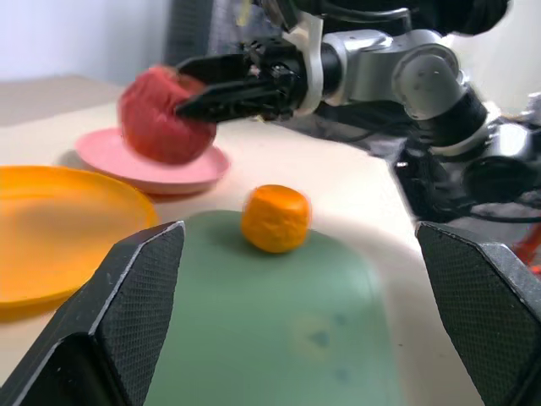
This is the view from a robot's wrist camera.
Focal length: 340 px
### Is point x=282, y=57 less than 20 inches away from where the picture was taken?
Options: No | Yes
Yes

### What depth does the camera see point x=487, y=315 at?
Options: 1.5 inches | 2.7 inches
2.7 inches

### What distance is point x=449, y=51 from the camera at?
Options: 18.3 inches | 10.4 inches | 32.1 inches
10.4 inches

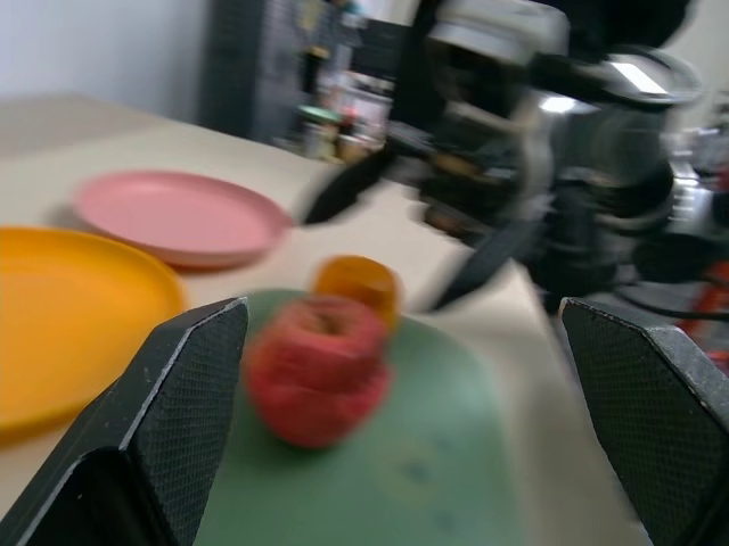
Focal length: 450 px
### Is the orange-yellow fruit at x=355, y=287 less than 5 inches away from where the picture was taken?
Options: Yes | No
No

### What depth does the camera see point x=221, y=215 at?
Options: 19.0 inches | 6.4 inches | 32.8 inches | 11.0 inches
19.0 inches

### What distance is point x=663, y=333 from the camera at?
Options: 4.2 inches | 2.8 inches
2.8 inches

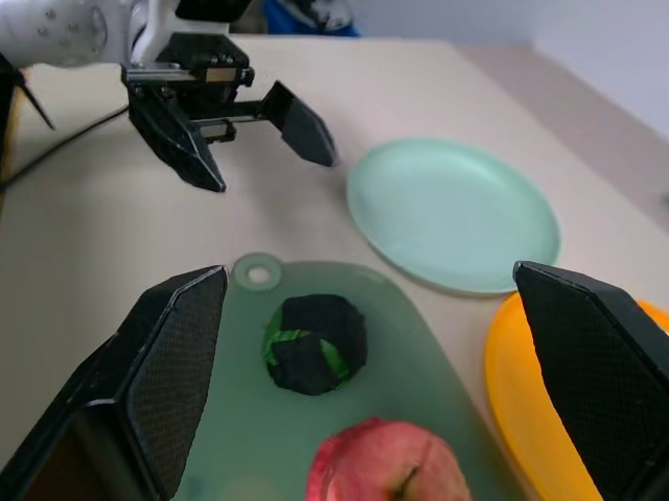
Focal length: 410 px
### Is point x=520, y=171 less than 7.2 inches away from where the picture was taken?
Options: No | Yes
No

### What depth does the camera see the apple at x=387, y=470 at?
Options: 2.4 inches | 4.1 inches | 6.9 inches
6.9 inches

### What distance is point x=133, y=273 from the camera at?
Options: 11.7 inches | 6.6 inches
11.7 inches

